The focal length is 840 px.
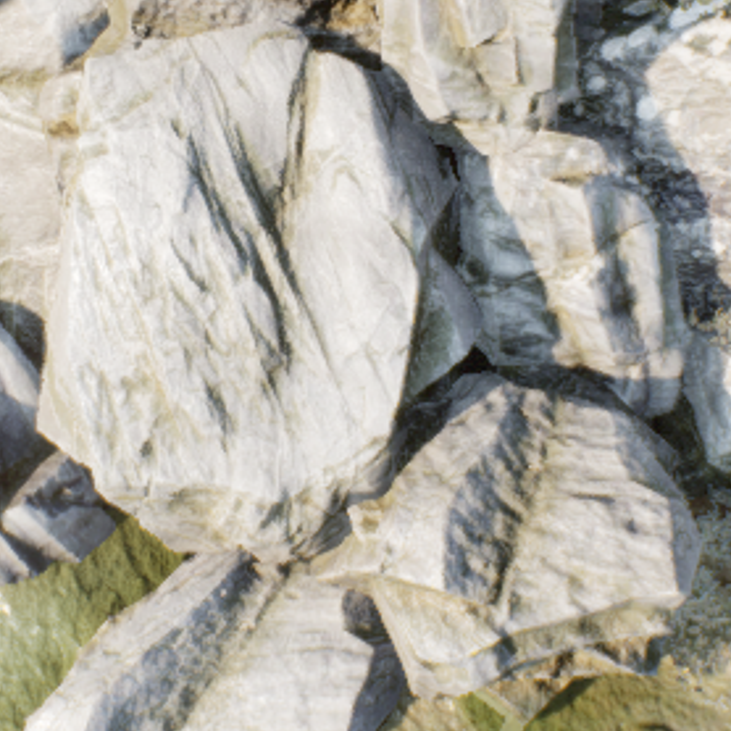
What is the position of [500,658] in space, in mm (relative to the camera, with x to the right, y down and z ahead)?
(1279, 2928, 10040)

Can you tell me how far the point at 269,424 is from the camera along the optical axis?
34.2 feet

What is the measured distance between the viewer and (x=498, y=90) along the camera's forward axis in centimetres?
984

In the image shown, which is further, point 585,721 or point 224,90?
point 585,721

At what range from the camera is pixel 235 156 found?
32.6 feet

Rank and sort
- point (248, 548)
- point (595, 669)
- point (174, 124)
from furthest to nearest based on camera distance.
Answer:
point (248, 548) > point (595, 669) > point (174, 124)

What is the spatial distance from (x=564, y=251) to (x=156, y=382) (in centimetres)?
517

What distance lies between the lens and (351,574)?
1107 centimetres

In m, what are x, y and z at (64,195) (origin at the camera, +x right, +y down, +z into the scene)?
(-4.12, -2.30, 10.83)

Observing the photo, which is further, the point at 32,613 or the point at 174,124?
the point at 32,613

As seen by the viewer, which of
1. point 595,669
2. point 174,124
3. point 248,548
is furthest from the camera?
point 248,548

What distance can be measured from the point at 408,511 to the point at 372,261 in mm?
2776

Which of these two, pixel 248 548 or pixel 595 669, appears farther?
pixel 248 548

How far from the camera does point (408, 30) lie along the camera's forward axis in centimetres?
959

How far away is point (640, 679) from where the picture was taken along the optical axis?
37.8 ft

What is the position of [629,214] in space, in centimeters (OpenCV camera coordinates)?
(302, -187, 1050)

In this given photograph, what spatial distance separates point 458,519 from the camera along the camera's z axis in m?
9.90

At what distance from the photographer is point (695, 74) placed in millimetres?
10228

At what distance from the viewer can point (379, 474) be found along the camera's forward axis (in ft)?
34.6

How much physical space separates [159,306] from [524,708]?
6.20 metres

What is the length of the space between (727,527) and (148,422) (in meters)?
7.36

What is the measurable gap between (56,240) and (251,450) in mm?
3994

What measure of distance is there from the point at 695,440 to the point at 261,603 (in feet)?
19.7
